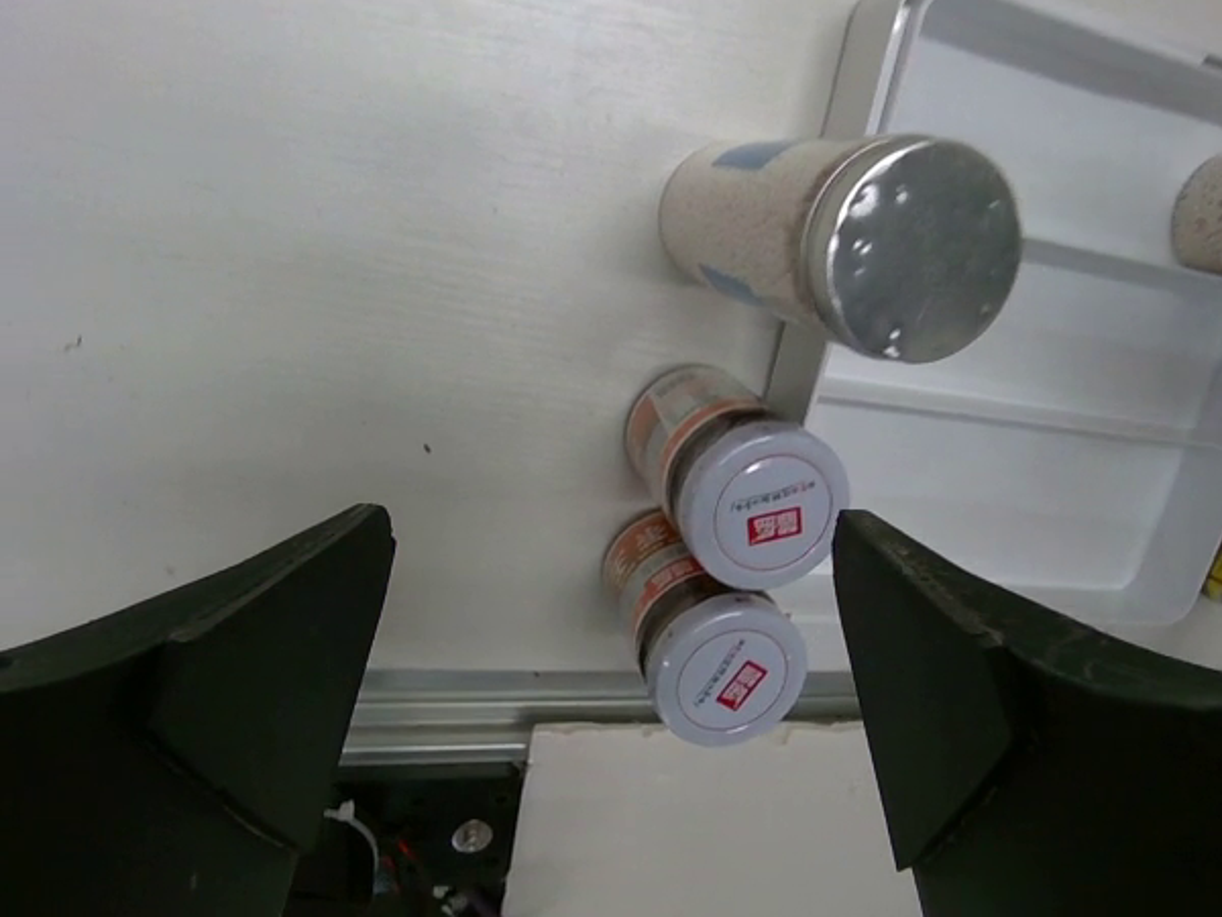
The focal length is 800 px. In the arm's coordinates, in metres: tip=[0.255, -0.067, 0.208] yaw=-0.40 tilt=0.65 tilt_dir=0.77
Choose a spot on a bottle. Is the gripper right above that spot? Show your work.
Bottle: at (854, 241)
Where the gripper would land: (491, 340)
Gap right in the image ≈ 0.075 m
Gap up in the image ≈ 0.048 m
Image right, in the arm's axes = (cos(yaw), sin(yaw)) = (cos(-0.40), sin(-0.40)) = (0.921, -0.389)
Image up, in the arm's axes = (-sin(yaw), cos(yaw)) = (0.389, 0.921)
Move = gap right × image right + gap up × image up = 0.075 × (0.921, -0.389) + 0.048 × (0.389, 0.921) = (0.088, 0.015) m
Target = tip + move = (0.255, -0.067) + (0.088, 0.015) = (0.343, -0.052) m
Distance to move = √(0.088² + 0.015²) = 0.089 m
Lined up (within 0.02 m)? 0.089 ≥ 0.02, so no
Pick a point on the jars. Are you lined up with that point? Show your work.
Jars: at (709, 642)
Where the gripper would land: (491, 340)
Gap right in the image ≈ 0.065 m
Gap up in the image ≈ -0.099 m
Image right, in the arm's axes = (cos(yaw), sin(yaw)) = (cos(-0.40), sin(-0.40)) = (0.921, -0.389)
Image up, in the arm's axes = (-sin(yaw), cos(yaw)) = (0.389, 0.921)
Move = gap right × image right + gap up × image up = 0.065 × (0.921, -0.389) + (-0.099) × (0.389, 0.921) = (0.021, -0.116) m
Target = tip + move = (0.255, -0.067) + (0.021, -0.116) = (0.276, -0.183) m
Distance to move = √(0.021² + (-0.116)²) = 0.118 m
Lined up (within 0.02 m)? 0.118 ≥ 0.02, so no
